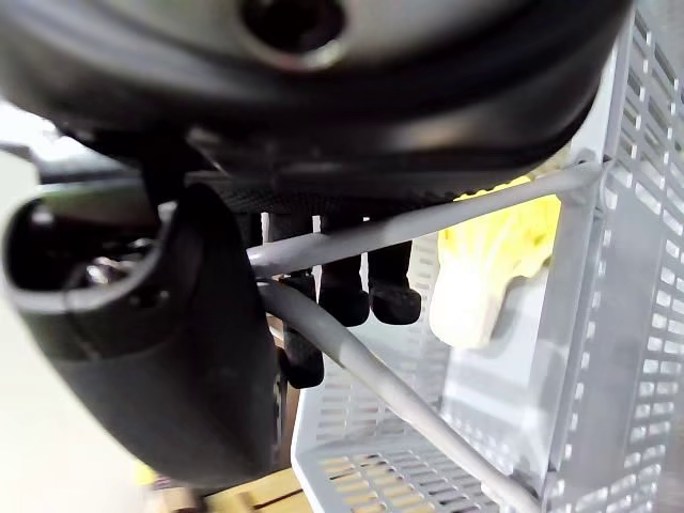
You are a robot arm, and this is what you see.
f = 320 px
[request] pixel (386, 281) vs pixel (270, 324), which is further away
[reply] pixel (386, 281)
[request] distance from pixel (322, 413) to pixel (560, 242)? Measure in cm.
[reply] It's about 24.6 cm.
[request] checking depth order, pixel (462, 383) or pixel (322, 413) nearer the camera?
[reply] Pixel (322, 413) is closest.
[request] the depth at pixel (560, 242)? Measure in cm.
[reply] 15.7 cm or so.
